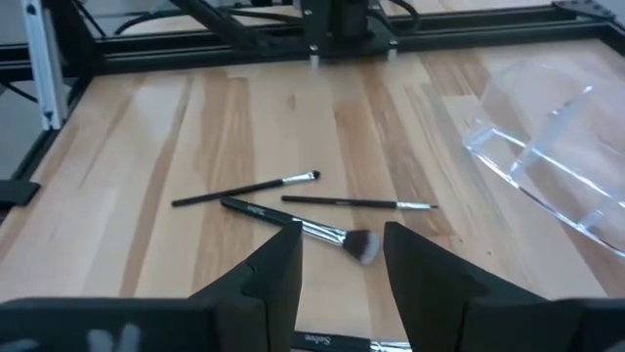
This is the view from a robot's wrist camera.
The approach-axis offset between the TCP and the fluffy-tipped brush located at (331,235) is 13.3 cm.
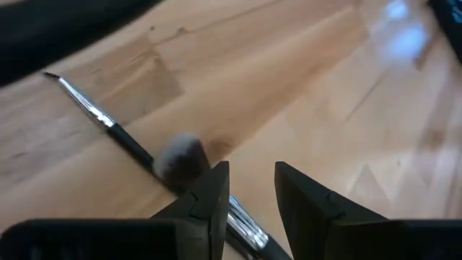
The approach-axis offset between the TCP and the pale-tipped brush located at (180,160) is 1.3 cm.
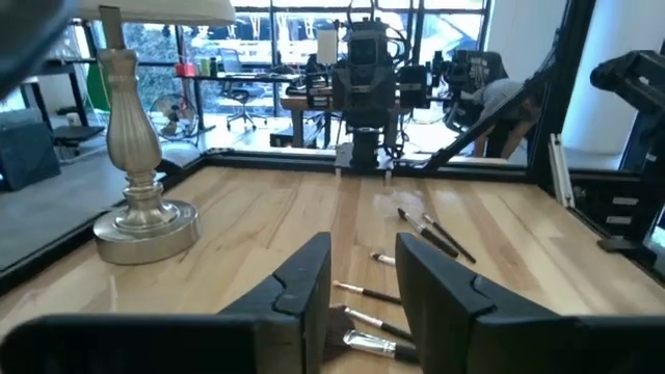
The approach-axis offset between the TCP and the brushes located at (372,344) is 13.5 cm.
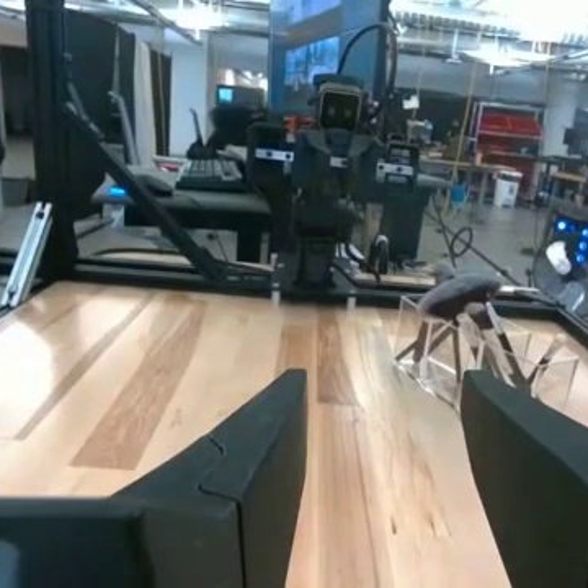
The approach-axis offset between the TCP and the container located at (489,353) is 33.3 cm.
